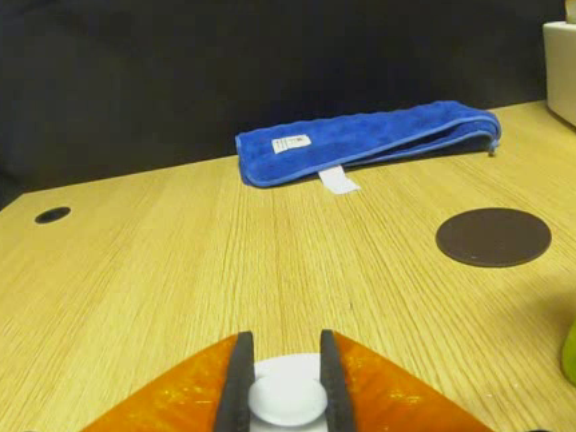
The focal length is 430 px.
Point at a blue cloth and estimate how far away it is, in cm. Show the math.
Position in the image: (361, 138)
Edges: (239, 161), (497, 119)
Size in the image = √((497 − 239)² + (161 − 119)²) = 261 px
True size ≈ 33.7 cm
Distance = focal length × true size ÷ size in the image = 430 × 33.7 ÷ 261 = 55.5 cm
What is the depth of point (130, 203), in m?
0.544
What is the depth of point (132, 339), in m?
0.275
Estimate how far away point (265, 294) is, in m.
0.311
